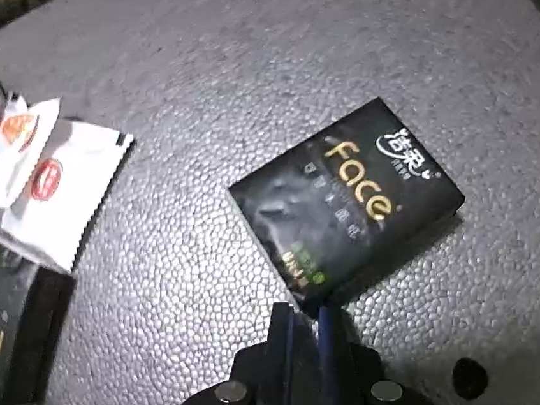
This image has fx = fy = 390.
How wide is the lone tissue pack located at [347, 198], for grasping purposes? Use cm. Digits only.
6.3

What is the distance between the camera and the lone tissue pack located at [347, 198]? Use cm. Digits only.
12.2

